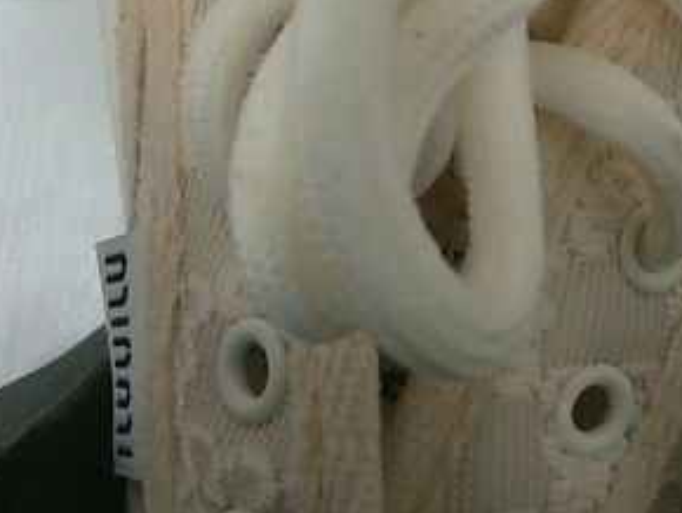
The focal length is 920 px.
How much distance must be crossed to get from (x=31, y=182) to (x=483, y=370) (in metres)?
0.168

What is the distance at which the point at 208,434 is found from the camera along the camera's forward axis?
9.2 centimetres

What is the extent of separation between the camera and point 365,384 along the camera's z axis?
8.4cm

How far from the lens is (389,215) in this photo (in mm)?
71

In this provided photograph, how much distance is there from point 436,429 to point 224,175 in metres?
0.031

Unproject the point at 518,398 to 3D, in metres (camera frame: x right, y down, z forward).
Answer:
(0.017, 0.014, 0.089)

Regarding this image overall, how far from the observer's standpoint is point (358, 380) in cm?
8.3

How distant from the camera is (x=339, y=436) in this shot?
85 mm

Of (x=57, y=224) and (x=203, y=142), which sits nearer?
(x=203, y=142)

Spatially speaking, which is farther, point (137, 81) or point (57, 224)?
point (57, 224)

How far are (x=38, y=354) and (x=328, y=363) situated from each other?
157 millimetres

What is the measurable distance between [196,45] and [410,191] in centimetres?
2.4

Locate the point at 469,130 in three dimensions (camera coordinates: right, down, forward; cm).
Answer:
(1.1, -1.1, 7.6)

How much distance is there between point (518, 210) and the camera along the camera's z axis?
3.01 inches

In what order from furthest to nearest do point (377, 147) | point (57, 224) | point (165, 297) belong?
point (57, 224) > point (165, 297) > point (377, 147)

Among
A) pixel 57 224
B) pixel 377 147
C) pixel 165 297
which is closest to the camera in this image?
pixel 377 147

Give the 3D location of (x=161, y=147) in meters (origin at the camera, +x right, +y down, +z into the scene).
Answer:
(-0.017, -0.010, 0.088)

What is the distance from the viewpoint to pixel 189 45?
82 millimetres

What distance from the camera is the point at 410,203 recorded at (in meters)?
0.072

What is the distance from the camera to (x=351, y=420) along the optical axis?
84 mm

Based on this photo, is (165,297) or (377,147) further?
(165,297)
